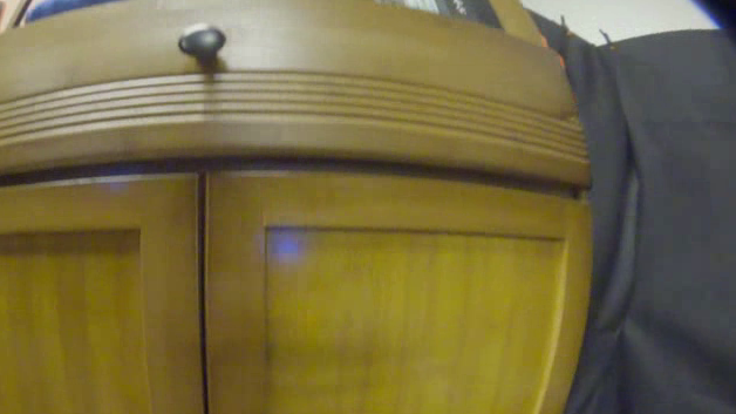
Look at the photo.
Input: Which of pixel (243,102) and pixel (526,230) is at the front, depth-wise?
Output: Pixel (243,102)
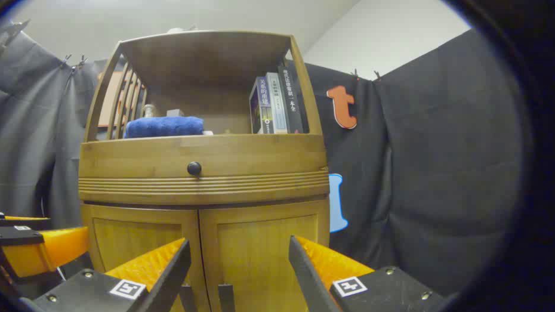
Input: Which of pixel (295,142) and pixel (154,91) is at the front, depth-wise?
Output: Pixel (295,142)
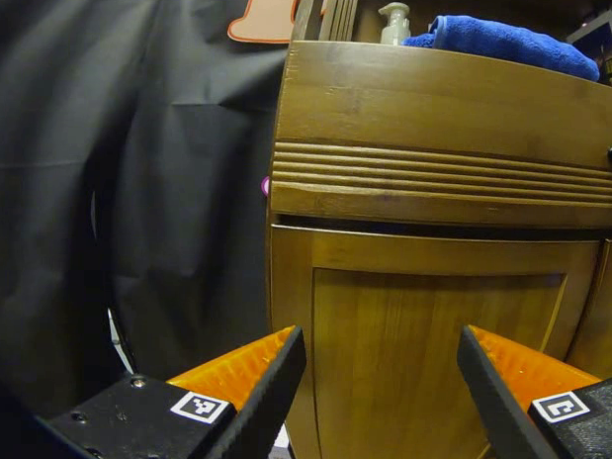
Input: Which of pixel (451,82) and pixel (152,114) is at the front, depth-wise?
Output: Pixel (451,82)
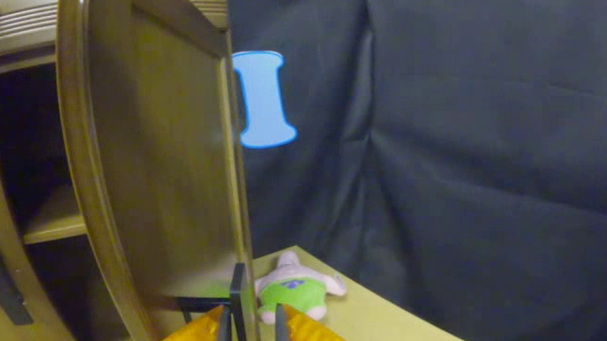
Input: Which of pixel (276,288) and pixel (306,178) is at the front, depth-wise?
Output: Pixel (276,288)
